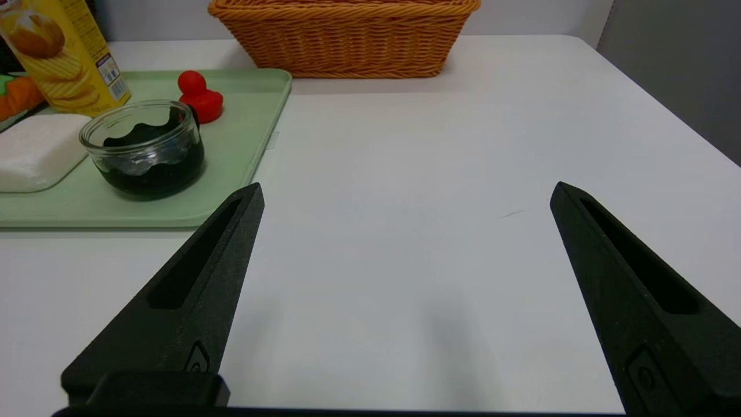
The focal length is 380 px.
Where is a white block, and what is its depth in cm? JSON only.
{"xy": [42, 151], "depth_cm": 29.2}
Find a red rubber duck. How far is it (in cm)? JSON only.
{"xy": [204, 99], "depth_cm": 36.3}
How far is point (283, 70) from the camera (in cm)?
44.1
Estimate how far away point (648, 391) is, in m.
0.072
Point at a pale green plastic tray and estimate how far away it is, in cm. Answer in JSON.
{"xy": [81, 203], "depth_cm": 28.3}
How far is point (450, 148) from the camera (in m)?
0.334
